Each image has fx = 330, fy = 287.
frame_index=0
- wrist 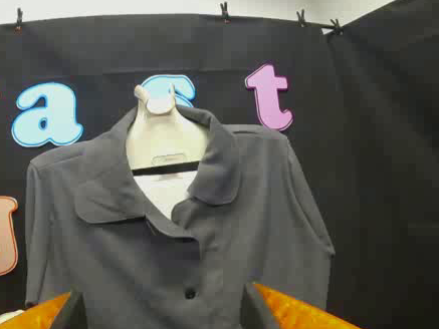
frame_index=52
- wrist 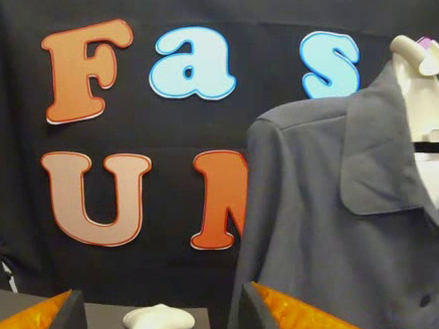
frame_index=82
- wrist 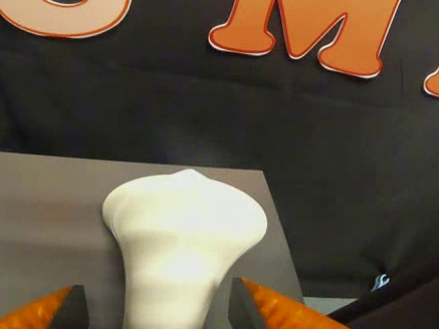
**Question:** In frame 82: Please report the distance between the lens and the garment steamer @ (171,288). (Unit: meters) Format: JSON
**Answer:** {"estimate_m": 0.159}

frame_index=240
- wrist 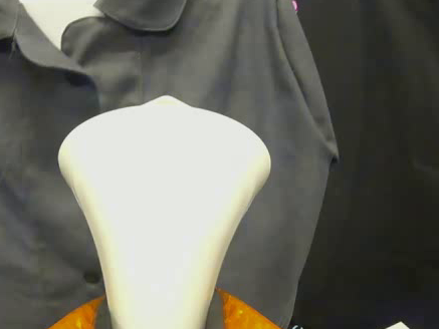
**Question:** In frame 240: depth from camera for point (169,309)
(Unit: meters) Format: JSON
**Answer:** {"estimate_m": 0.112}

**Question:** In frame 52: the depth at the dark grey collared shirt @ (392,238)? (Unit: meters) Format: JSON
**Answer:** {"estimate_m": 0.294}

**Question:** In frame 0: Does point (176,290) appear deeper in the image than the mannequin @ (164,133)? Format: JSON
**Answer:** {"estimate": false}

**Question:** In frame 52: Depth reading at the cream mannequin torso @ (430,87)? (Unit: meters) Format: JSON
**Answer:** {"estimate_m": 0.329}

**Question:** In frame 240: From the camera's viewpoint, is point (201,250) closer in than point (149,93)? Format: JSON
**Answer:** {"estimate": true}

